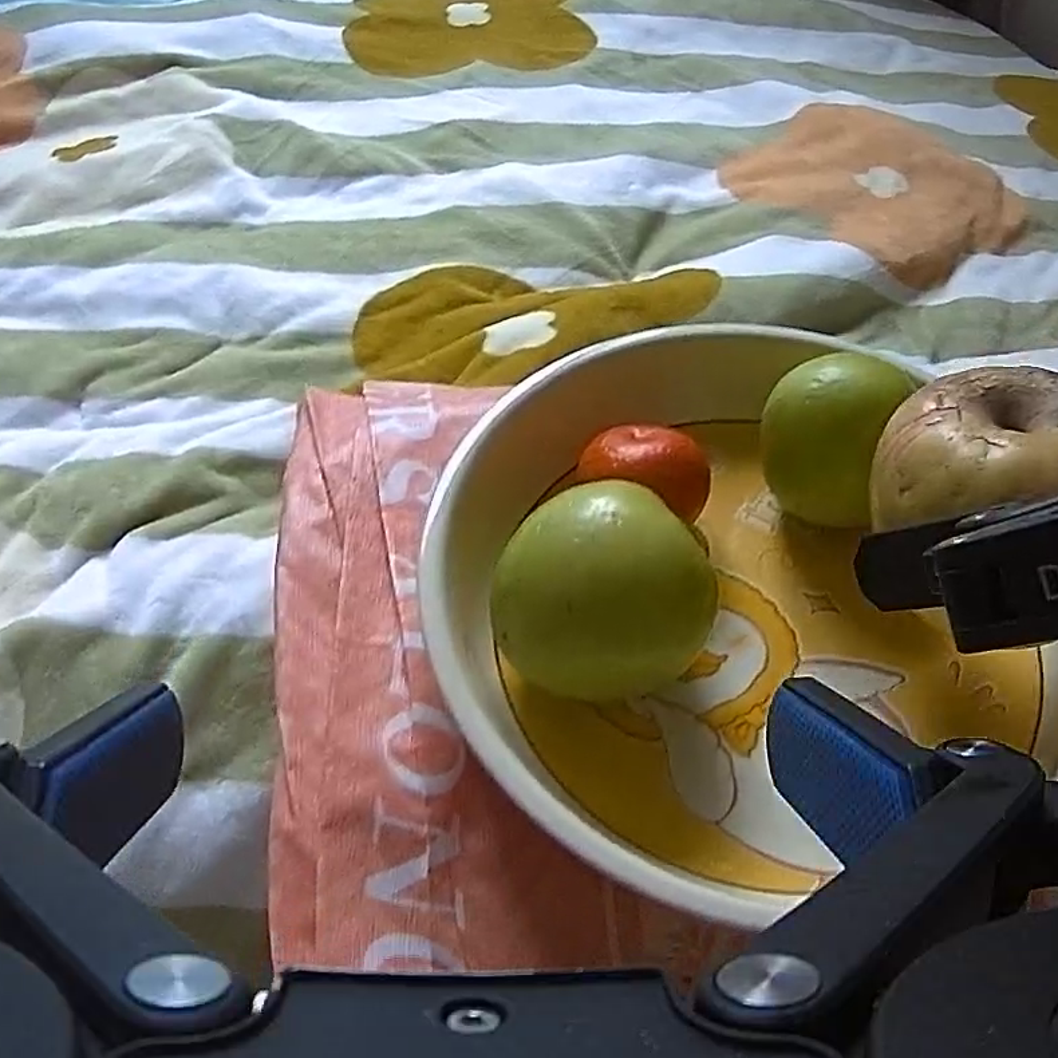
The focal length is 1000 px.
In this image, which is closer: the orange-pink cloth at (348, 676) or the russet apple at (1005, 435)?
The russet apple.
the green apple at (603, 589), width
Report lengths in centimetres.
Around 5.6 centimetres.
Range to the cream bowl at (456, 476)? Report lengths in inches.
Around 10.9 inches.
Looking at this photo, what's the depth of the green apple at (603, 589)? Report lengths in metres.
Around 0.232 metres.
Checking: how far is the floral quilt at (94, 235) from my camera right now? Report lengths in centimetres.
Around 77.1 centimetres.
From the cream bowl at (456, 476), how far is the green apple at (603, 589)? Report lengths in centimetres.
Around 6.2 centimetres.
